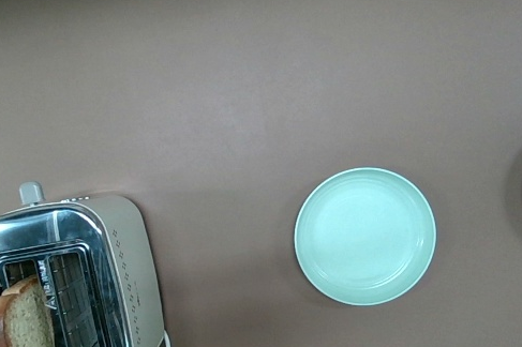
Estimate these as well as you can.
- Give your best guess for how wide the mint-green plate located at column 366, row 228 is. In centimetres, please. Roughly is fine.
= 20
- Compare the depth of the mint-green plate located at column 366, row 228 and the toaster located at column 85, row 244; which is closer to the camera?
= toaster
